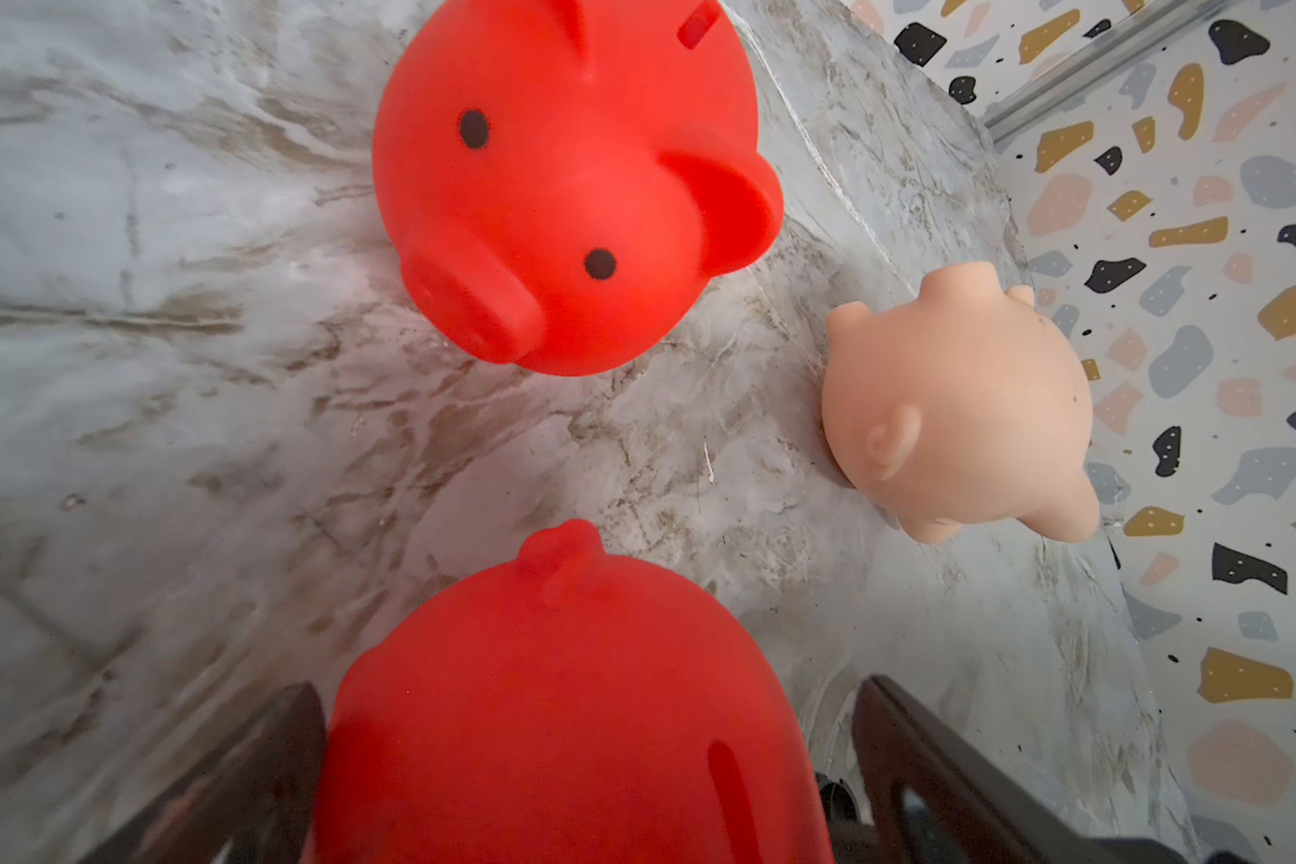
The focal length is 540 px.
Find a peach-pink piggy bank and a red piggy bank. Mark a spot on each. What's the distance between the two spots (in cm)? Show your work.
Peach-pink piggy bank: at (956, 402), depth ≈ 21.6 cm
Red piggy bank: at (578, 186), depth ≈ 11.3 cm
Difference across the image ≈ 15.5 cm
Depth difference = 21.6 - 11.3 = 10.3 cm
Straight-line distance = √(difference across the image² + depth difference²) = √(15.5² + 10.3²) = 18.6 cm
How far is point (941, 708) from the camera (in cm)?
28.2
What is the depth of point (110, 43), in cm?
15.2
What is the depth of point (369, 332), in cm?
17.0
